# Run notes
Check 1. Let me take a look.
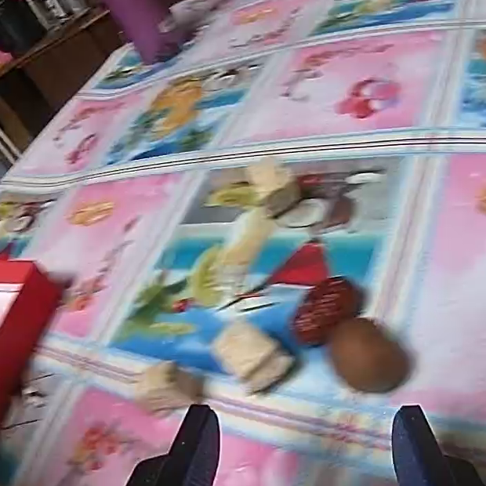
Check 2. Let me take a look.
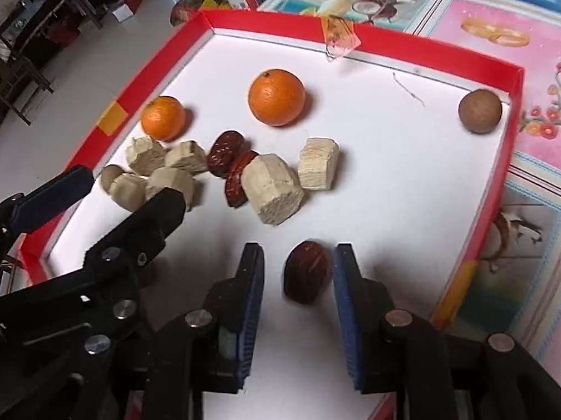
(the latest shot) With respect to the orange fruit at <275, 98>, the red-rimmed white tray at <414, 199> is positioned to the right in the frame.
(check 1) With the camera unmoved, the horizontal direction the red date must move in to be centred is left.
